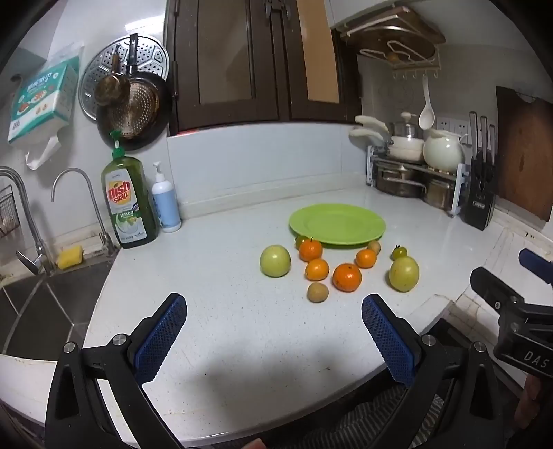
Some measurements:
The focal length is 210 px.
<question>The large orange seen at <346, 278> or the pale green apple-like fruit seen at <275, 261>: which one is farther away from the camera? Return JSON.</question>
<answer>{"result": "pale green apple-like fruit"}</answer>
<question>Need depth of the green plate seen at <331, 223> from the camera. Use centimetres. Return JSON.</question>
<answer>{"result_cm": 48}</answer>
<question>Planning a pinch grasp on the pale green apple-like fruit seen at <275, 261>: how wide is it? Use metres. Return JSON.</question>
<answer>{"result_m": 0.05}</answer>
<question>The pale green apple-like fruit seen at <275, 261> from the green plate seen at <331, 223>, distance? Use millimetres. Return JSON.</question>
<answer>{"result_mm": 222}</answer>
